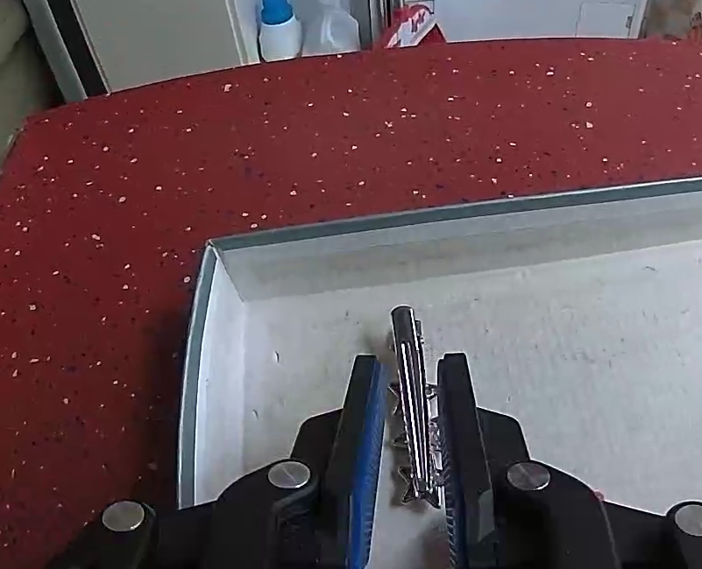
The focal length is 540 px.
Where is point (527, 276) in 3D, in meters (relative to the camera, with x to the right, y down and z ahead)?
(0.063, -0.002, 0.188)

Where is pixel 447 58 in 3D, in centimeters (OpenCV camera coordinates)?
(5.1, -12.3, 27.4)

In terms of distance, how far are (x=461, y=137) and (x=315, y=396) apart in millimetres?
137

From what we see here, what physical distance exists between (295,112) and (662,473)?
0.226 m

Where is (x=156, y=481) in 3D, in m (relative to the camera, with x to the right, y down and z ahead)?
(-0.068, 0.068, 0.170)

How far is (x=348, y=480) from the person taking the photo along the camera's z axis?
0.280ft

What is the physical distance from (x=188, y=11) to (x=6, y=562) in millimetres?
788

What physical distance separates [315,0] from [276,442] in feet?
3.355

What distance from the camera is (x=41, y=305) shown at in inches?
8.48

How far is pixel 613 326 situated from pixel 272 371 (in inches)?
4.68

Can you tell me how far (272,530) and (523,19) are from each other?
120.3 centimetres

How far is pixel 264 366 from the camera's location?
184 millimetres

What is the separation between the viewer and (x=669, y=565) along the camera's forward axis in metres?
0.060

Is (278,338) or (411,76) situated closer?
(278,338)

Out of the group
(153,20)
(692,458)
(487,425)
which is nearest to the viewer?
(487,425)

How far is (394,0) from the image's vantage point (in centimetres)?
94.1

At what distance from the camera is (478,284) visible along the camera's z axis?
18.9 centimetres

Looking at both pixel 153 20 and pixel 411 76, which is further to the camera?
pixel 153 20

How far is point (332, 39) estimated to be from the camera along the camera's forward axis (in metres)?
0.958

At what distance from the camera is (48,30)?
74.0 centimetres

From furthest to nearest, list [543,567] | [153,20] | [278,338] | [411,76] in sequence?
[153,20] > [411,76] > [278,338] > [543,567]

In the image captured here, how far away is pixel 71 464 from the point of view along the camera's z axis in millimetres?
175
